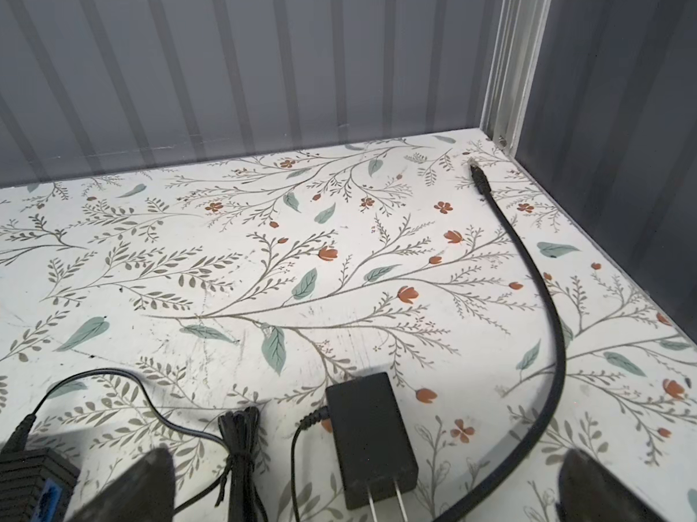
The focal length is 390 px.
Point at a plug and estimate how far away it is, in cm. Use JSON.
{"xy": [378, 466], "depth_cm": 17.5}
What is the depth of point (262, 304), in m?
0.278
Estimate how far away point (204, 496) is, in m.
0.189
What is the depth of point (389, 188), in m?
0.382
